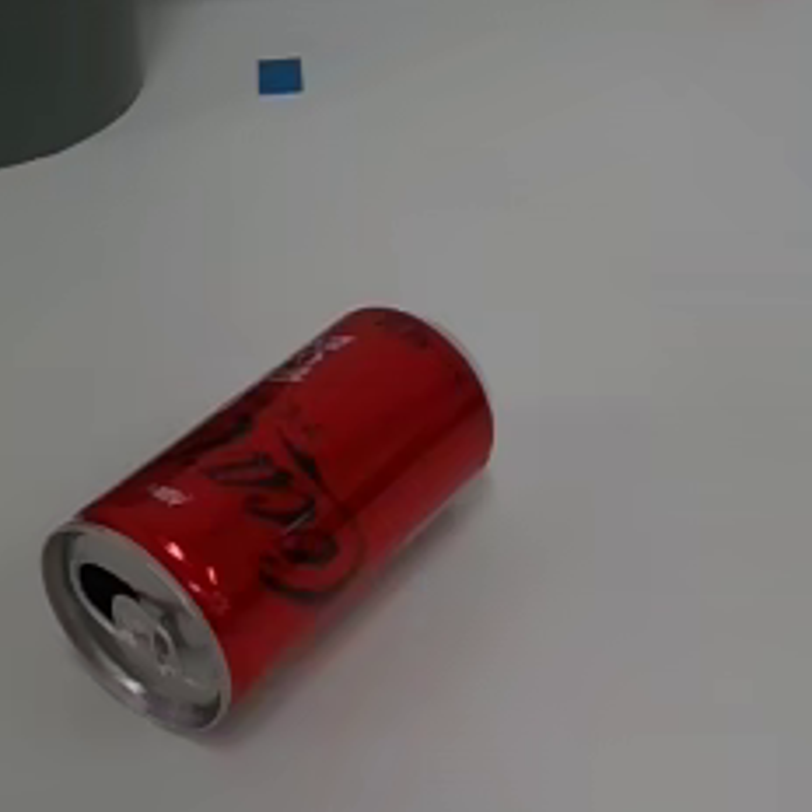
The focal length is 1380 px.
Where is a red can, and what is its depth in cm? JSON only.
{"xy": [215, 561], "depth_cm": 27.3}
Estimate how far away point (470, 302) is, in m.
0.432
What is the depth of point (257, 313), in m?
0.433
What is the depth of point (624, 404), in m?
0.386
